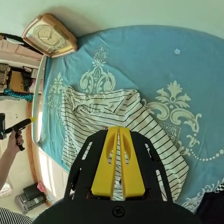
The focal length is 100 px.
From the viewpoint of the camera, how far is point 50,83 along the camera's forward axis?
0.759 metres

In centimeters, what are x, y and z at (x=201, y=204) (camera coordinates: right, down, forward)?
(37.5, 36.6, 21.6)

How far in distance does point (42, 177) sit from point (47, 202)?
41.27 inches

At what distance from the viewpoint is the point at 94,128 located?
20.05 inches

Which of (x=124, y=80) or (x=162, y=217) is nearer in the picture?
(x=162, y=217)

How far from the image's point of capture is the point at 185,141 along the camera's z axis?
0.309 m

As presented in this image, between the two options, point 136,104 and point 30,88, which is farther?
point 30,88

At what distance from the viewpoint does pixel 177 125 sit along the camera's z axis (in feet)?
1.083

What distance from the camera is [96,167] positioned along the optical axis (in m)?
0.068

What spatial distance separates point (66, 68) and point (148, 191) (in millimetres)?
776

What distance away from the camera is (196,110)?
0.970 feet

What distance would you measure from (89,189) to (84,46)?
707mm

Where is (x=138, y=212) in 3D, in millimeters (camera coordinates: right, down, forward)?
(12, 49, 35)

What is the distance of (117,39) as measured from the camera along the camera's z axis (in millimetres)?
469

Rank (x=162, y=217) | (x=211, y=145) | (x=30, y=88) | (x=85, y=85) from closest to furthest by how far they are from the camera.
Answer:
(x=162, y=217) < (x=211, y=145) < (x=85, y=85) < (x=30, y=88)

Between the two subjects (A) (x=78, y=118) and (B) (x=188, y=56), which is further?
(A) (x=78, y=118)

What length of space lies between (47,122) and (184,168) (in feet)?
3.039

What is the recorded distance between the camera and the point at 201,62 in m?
0.281

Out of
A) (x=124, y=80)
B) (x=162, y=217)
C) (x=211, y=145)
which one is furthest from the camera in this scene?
(x=124, y=80)

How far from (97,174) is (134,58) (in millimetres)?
465

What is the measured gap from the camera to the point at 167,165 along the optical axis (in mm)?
325

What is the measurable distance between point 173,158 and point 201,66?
1.199 ft

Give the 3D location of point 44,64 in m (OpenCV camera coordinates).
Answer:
(-0.559, -0.413, 0.749)
